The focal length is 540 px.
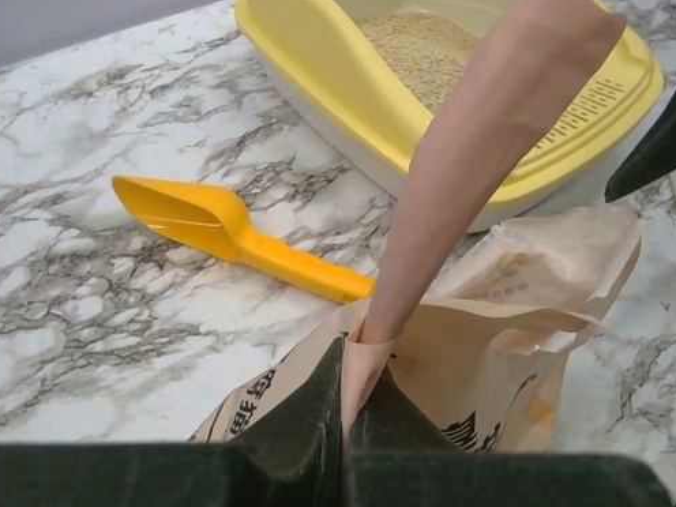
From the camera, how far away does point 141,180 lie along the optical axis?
1.422 ft

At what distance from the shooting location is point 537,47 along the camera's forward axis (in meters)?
0.07

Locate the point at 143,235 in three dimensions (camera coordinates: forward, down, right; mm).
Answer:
(479, -15, -168)

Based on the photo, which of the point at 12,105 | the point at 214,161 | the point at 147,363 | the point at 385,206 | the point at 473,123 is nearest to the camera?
the point at 473,123

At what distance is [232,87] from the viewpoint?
0.59m

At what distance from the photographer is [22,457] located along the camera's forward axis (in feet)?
0.12

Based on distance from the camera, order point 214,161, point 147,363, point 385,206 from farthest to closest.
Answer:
point 214,161 → point 385,206 → point 147,363

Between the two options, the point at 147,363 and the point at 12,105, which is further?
the point at 12,105

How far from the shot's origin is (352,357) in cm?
10.4

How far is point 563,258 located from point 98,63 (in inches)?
22.49

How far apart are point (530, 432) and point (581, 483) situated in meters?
0.26

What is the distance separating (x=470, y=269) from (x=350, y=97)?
24.4 cm

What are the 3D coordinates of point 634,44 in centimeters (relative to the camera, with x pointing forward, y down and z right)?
(45.0, -18.1, 25.6)

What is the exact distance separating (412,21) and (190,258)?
1.289 feet

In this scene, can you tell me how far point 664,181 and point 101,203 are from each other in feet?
1.74

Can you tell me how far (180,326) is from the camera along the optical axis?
0.42 metres

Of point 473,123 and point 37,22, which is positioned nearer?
point 473,123

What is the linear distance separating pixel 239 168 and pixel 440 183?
0.46m

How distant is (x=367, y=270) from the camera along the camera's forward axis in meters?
0.45

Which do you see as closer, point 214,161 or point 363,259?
point 363,259

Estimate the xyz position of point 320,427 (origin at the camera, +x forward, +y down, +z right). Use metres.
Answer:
(0.085, 0.028, -0.003)

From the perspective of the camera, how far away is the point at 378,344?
0.10m

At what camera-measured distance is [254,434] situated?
84 mm
